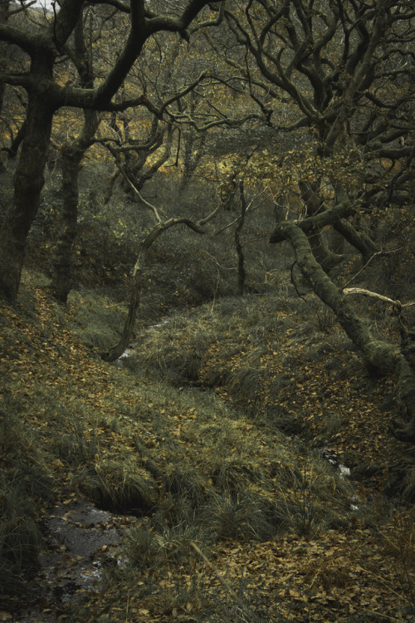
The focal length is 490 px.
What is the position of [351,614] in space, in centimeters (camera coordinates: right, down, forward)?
(91, 190, 309)

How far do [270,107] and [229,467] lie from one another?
34.8ft

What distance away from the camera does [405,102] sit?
1256 cm

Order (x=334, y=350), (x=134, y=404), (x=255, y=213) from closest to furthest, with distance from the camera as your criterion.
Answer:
(x=134, y=404), (x=334, y=350), (x=255, y=213)

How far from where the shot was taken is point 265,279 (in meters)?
16.1

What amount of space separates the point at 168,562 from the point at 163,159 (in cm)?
1495

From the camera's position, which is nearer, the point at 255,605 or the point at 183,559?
the point at 255,605

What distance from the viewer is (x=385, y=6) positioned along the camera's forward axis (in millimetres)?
10539

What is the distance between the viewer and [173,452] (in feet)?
21.0

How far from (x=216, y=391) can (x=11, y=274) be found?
4.64 m

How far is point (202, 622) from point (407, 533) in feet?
6.60

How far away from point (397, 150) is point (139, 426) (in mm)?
9716

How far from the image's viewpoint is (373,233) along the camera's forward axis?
14289 mm

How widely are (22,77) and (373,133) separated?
947 centimetres

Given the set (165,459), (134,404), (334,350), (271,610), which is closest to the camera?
(271,610)

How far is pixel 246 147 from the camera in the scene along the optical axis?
15500 mm

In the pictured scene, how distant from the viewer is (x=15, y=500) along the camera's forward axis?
436 centimetres

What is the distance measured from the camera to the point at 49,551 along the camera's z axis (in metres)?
4.25

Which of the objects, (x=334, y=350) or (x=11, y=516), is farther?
(x=334, y=350)

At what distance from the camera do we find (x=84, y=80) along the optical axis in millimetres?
9719

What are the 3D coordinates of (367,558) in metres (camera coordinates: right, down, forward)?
(1.26, 1.95, 3.88)

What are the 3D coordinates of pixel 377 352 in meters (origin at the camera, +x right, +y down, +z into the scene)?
(2.82, 0.68, 8.17)

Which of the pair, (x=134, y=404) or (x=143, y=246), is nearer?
(x=134, y=404)
